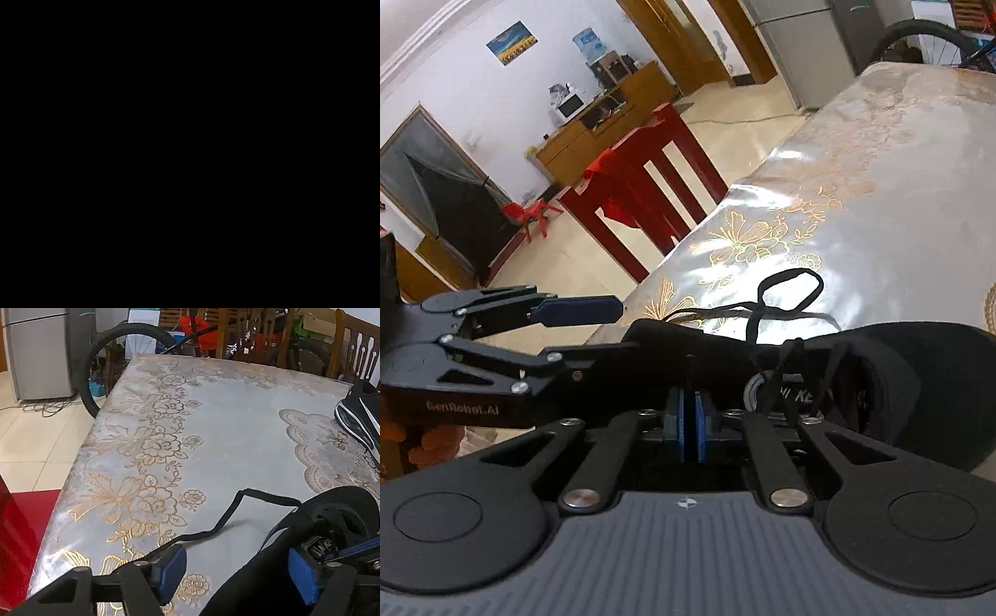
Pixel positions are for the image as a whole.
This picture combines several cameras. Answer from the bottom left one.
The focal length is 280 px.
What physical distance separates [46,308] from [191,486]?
1.859 m

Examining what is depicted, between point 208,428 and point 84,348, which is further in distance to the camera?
point 84,348

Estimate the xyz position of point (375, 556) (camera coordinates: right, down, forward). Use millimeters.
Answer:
(109, 55, 131)

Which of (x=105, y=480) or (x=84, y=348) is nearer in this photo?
(x=105, y=480)

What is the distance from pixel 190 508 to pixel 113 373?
165.4 cm

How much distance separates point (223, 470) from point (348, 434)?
0.295 meters

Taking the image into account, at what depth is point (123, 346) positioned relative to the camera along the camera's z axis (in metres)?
1.730

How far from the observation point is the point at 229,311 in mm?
1175

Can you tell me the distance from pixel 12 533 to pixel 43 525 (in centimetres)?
10.8

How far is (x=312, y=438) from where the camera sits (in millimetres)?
459

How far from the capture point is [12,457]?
1480 millimetres

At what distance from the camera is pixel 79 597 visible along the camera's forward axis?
7.4 centimetres

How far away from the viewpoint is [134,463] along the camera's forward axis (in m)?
0.373

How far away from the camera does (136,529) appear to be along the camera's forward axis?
292 millimetres

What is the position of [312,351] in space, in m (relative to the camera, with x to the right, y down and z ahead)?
(0.761, -0.737, 1.567)

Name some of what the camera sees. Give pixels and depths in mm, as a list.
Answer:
- shoe (327, 528): 211 mm
- worktop (231, 424): 466 mm

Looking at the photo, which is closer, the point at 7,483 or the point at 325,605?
the point at 325,605

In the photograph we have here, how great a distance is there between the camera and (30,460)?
146.9 cm
